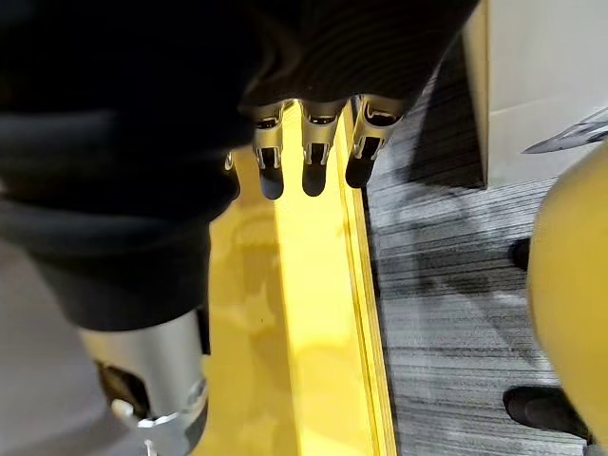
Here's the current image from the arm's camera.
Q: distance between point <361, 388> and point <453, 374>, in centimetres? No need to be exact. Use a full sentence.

The distance of point <361, 388> from point <453, 374> is about 23 centimetres.

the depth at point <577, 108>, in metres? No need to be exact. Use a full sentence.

From where the picture was taken, point <577, 108> is about 0.20 metres away.

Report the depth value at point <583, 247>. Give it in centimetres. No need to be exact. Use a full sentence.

The camera sees point <583, 247> at a depth of 13 centimetres.

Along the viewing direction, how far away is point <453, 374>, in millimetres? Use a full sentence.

Seen from the camera, point <453, 374> lies at a depth of 508 millimetres.

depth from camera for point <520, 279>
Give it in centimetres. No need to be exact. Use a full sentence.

The distance from the camera to point <520, 279> is 46 centimetres.

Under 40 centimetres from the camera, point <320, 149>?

Yes

